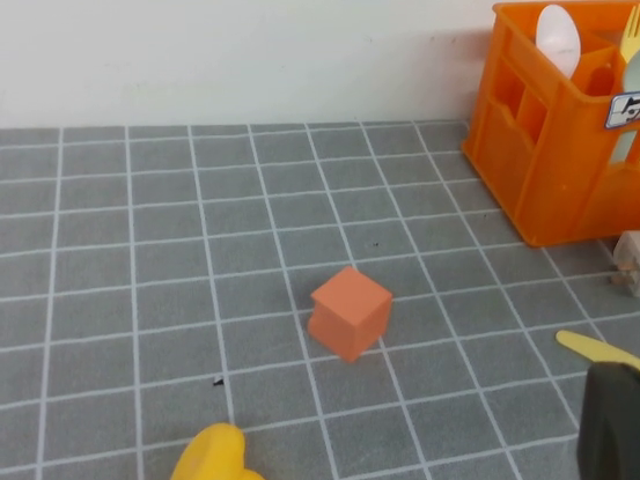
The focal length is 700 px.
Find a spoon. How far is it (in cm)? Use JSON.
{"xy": [557, 35], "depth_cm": 51.0}
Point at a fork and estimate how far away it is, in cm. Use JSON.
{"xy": [639, 29], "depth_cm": 54.0}
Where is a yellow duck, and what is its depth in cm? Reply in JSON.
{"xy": [210, 475], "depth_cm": 33.7}
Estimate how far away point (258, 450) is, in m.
0.394
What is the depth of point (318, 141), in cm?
63.6
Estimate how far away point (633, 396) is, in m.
0.097
